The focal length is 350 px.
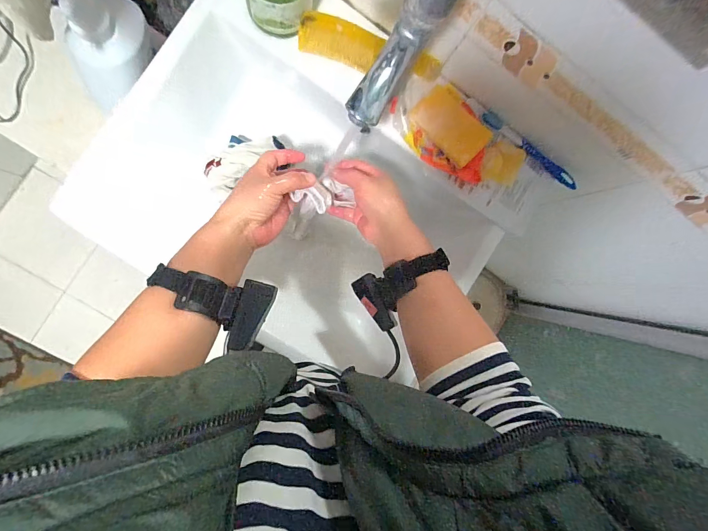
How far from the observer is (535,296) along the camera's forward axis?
1126mm

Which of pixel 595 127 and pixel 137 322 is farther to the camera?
pixel 595 127

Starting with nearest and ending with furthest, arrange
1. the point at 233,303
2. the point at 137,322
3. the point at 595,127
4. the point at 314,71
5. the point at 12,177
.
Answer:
the point at 137,322 < the point at 233,303 < the point at 595,127 < the point at 314,71 < the point at 12,177

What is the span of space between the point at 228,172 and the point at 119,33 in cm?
29.8

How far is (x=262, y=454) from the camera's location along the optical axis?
19.5 cm

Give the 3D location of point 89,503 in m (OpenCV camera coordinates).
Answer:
(-0.088, 0.079, 0.114)

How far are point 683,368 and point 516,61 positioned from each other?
0.723 meters

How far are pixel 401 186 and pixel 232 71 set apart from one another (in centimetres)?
30.0

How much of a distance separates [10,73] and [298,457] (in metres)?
1.025

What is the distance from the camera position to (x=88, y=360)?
269mm

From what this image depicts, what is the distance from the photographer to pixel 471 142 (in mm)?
468

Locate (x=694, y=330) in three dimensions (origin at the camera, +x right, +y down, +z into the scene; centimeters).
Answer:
(75.1, 14.4, 77.9)

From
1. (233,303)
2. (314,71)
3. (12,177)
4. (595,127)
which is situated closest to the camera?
(233,303)

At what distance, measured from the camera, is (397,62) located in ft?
1.206

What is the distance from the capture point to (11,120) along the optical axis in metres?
0.762

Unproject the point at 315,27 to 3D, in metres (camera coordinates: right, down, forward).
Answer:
(-0.049, -0.299, 0.444)

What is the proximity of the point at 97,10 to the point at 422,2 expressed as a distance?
0.474 meters

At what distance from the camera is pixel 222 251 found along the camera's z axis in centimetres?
34.5

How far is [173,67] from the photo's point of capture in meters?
0.458

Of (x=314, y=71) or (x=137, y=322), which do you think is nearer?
(x=137, y=322)

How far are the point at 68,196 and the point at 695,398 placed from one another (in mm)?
1093

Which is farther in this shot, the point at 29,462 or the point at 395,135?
the point at 395,135

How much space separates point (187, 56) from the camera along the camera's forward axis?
1.507 feet
